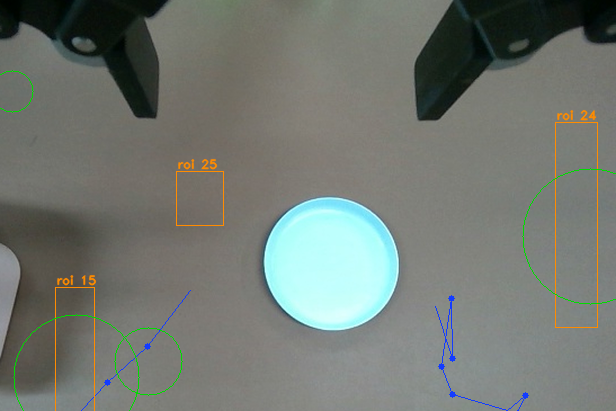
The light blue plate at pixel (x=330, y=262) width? roughly 18.8 cm
